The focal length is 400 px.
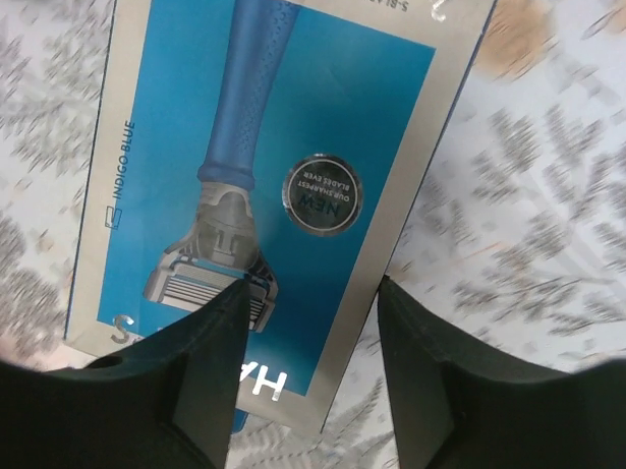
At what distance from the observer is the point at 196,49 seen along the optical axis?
12.5cm

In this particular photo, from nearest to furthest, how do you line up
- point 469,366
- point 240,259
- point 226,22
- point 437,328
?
point 469,366 < point 437,328 < point 226,22 < point 240,259

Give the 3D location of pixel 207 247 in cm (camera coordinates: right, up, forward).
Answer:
(-3.8, -0.5, 14.3)

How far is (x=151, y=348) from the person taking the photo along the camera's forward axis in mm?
83

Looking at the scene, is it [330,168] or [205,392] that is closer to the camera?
[205,392]

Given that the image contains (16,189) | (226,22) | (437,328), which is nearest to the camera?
(437,328)

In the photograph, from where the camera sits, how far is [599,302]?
0.530 feet

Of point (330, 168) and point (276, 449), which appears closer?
point (330, 168)

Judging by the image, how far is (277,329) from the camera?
5.85 inches

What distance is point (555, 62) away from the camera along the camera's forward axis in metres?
0.14

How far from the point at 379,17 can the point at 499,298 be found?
0.393 feet

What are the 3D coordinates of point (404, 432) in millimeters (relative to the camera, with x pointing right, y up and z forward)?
(23, -49, 97)

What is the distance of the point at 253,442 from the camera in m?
0.20

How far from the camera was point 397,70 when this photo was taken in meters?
0.12

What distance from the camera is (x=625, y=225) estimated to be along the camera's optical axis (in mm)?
153

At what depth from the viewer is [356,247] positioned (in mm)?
135

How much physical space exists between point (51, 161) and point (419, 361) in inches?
7.13

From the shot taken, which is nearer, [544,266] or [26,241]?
[544,266]

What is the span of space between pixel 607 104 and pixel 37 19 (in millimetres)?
226

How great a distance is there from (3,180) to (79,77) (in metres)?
0.06

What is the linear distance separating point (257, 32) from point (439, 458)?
12.1 cm

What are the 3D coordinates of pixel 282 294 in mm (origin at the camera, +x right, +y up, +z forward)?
(-11, -22, 144)

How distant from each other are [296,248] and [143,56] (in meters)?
0.08
